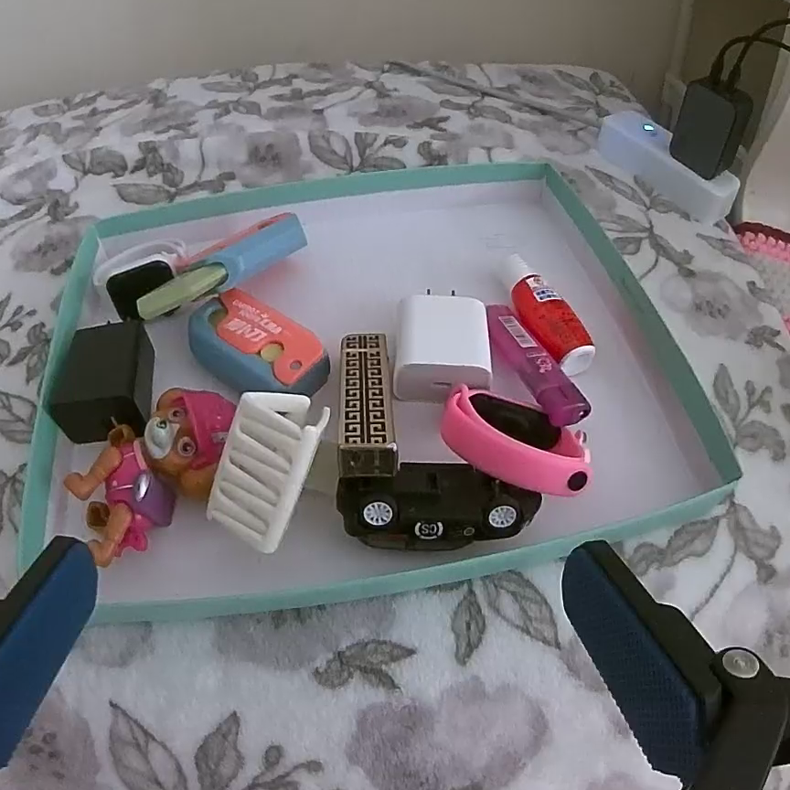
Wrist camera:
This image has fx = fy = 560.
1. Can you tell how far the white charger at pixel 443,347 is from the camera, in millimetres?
Roughly 235 mm from the viewpoint.
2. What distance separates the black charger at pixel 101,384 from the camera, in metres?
0.236 m or so.
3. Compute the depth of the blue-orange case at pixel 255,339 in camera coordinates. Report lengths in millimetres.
Depth: 255 mm.
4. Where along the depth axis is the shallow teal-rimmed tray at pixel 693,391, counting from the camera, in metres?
The camera is 0.216 m from the shallow teal-rimmed tray at pixel 693,391.
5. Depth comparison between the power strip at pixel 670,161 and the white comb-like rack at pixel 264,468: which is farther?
The power strip is the more distant one.
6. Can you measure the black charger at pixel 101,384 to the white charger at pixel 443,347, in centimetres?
About 14.9 cm.
